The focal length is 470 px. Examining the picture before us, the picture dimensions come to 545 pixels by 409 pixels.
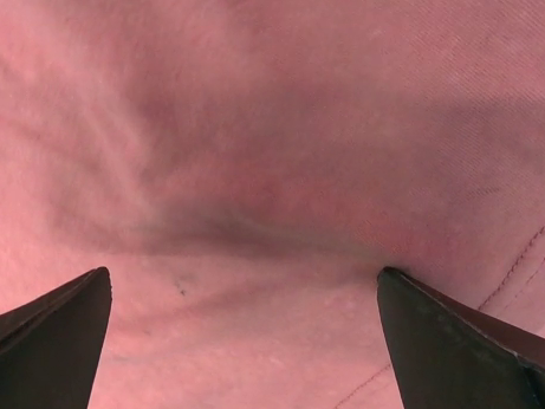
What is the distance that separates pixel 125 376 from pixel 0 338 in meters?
0.136

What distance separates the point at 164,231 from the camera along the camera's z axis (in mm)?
157

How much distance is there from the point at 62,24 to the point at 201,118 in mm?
44

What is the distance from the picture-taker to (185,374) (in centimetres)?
20.1

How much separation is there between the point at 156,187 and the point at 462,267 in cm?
9.8

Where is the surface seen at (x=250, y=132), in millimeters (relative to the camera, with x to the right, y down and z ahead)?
(-6, -20, 132)

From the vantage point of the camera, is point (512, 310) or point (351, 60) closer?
point (351, 60)

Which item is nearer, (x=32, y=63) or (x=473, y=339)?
(x=473, y=339)

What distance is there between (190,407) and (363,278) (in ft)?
0.385

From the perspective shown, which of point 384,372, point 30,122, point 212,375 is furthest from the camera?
point 212,375

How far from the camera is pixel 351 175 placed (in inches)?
5.30

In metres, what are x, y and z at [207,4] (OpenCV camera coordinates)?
(-0.016, -0.048, 0.113)

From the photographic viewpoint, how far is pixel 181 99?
128mm

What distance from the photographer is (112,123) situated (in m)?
0.138

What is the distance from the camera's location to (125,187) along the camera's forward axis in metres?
0.150

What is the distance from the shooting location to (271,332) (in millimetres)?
177

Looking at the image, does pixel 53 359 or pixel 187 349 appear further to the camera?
pixel 187 349

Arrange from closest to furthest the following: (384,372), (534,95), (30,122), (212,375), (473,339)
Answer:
1. (473,339)
2. (534,95)
3. (30,122)
4. (384,372)
5. (212,375)

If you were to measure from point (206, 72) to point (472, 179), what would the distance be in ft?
0.251

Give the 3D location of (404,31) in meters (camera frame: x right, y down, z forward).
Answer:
(0.030, -0.040, 0.110)

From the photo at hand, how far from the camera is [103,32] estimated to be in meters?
0.120

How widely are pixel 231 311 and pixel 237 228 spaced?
0.040 m

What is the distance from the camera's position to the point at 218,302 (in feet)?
0.562
